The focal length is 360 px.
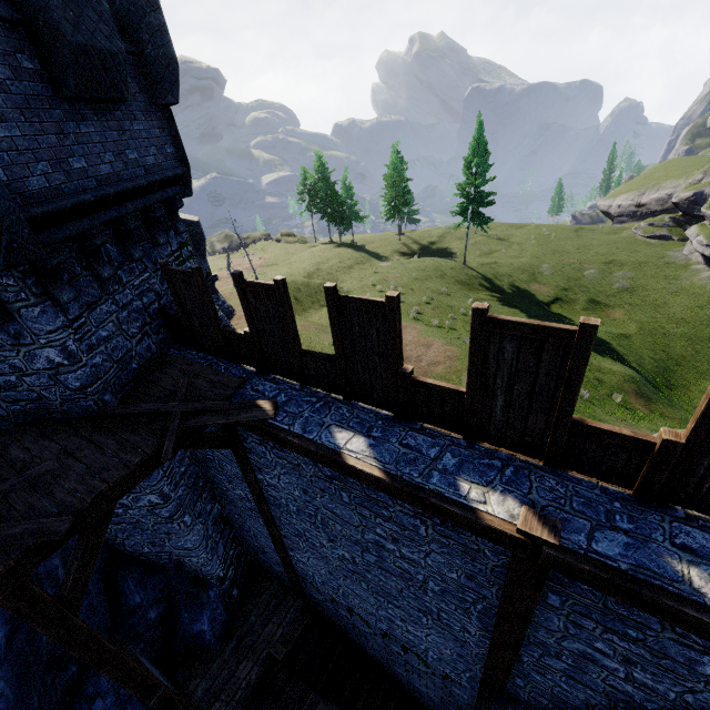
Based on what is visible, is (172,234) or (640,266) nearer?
(172,234)

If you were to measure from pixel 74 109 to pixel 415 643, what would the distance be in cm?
1160

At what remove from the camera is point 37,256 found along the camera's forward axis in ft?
15.4

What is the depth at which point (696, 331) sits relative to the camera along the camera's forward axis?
3153 cm

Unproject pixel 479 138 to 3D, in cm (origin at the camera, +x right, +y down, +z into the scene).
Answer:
(1268, -2203, 3606)

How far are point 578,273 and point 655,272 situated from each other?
7207 millimetres

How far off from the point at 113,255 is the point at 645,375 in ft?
113

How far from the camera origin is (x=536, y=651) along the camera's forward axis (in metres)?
5.08

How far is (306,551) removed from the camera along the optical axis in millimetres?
8203

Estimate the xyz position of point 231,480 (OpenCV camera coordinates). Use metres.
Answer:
(-2.93, 2.98, 8.41)

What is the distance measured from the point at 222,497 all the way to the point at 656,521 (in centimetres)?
917

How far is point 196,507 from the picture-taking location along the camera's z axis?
8734mm

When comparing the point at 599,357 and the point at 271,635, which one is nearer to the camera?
the point at 271,635

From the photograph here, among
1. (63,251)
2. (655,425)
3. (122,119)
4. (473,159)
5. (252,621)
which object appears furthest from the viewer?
(473,159)

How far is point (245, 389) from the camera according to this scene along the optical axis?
652 cm

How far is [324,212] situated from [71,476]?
193 ft

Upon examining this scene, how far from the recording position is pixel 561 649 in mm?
4703

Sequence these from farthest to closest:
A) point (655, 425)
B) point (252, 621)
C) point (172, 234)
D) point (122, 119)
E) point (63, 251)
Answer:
point (655, 425)
point (252, 621)
point (172, 234)
point (122, 119)
point (63, 251)

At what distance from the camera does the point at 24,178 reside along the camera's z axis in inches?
181

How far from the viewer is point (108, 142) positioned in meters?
6.09

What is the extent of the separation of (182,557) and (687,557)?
9.78 m

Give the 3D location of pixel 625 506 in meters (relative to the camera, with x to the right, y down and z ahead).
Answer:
(2.98, 1.67, 3.91)

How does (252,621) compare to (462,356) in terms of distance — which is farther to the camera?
(462,356)
